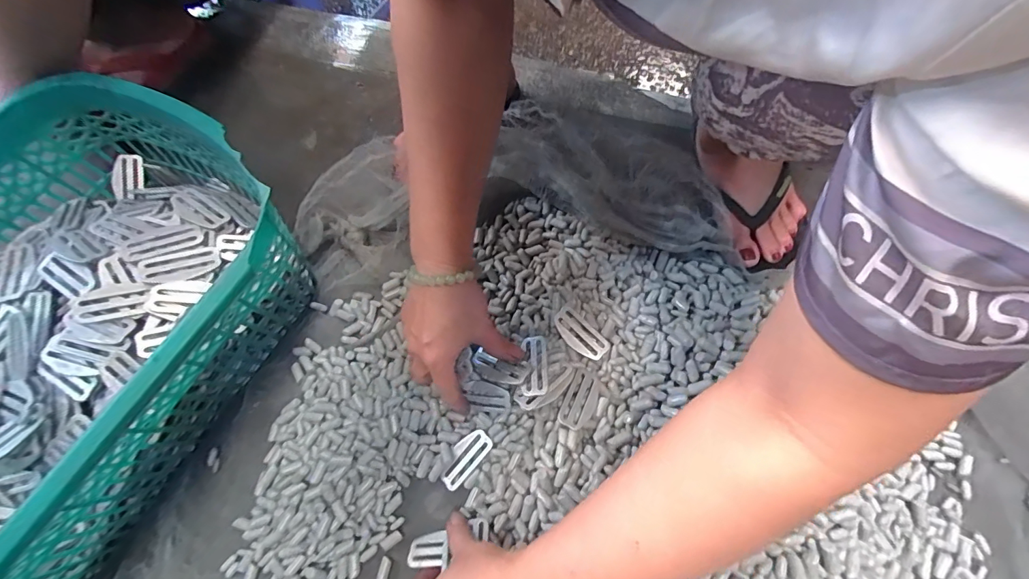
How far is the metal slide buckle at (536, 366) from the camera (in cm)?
39.9
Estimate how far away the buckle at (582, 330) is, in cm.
42.9
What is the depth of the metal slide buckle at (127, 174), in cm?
47.3
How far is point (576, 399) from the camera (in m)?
0.400
